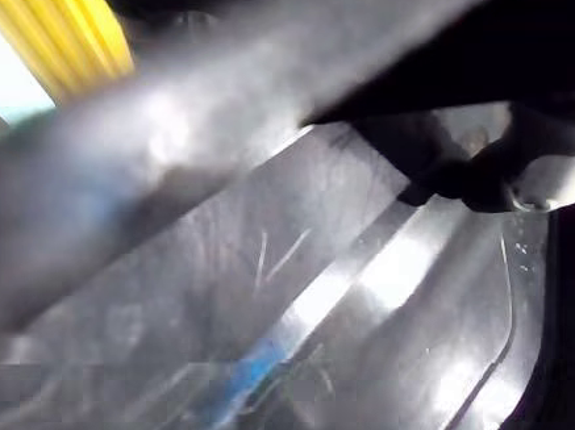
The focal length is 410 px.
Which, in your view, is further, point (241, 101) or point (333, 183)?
point (333, 183)

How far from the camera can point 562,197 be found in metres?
0.078

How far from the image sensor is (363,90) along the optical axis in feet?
0.205

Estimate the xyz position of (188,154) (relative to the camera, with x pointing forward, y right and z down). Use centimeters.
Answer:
(6.0, -1.4, -0.9)

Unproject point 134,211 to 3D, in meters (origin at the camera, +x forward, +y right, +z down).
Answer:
(0.062, -0.023, 0.000)

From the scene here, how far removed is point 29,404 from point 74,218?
0.115ft

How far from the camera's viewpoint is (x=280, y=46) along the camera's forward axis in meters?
0.060

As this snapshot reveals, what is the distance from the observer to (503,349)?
149 mm

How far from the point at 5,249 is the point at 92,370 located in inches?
1.15

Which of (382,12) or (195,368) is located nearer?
(382,12)

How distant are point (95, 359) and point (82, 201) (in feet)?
0.110

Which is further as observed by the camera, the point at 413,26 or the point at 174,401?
the point at 174,401

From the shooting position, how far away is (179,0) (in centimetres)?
6.7

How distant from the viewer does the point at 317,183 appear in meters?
0.099

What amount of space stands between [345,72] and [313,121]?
0.044 ft

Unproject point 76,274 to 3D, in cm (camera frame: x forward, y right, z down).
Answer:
(6.4, -3.3, 0.9)

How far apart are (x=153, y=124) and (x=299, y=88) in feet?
0.071

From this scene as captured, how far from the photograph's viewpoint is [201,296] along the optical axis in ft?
0.272

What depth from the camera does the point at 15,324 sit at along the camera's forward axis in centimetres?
6.2

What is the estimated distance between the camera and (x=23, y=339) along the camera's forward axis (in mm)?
64

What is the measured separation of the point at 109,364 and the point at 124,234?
25mm
